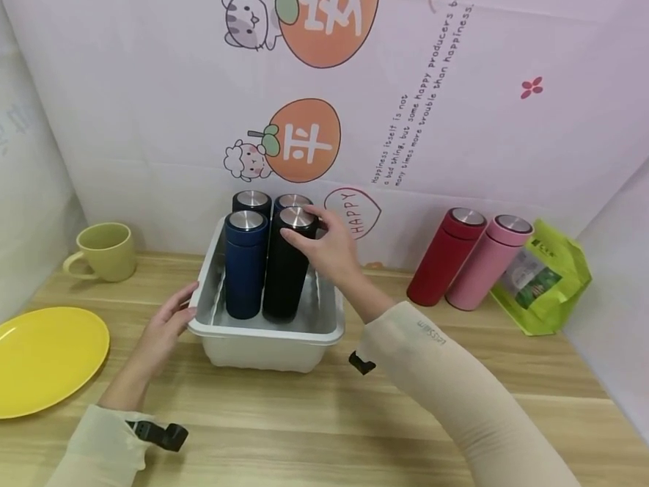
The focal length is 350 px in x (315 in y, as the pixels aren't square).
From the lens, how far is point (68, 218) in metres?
0.634

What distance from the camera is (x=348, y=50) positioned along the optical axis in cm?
48.9

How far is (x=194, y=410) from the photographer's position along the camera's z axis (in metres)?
0.474

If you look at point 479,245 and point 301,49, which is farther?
point 479,245

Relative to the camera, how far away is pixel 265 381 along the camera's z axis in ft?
1.765

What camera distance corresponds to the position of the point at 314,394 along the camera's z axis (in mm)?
535

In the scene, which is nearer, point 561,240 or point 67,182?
point 67,182

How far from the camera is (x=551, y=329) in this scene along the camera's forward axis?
2.349 ft

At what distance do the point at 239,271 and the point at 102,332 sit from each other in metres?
0.247

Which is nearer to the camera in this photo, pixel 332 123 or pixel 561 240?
pixel 332 123

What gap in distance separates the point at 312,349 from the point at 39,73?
2.091 feet

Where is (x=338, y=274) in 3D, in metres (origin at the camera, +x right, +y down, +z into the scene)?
(0.016, 0.041, 0.427)

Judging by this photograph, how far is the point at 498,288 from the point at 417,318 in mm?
462

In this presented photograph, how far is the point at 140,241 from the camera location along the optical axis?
0.726 m

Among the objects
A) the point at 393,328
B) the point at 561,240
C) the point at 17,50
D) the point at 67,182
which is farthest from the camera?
the point at 561,240

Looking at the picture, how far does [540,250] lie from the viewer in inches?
27.42

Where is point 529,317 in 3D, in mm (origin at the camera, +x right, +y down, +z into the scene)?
(384, 157, 712)

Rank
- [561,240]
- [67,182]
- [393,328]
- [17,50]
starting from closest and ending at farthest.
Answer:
[393,328], [17,50], [67,182], [561,240]

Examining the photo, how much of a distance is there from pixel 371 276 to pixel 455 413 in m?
0.445

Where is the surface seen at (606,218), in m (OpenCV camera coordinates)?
(0.517, -0.052, 0.714)

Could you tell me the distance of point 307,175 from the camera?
630 mm

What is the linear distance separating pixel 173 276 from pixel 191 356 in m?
0.209

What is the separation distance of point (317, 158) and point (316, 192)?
7.8 cm
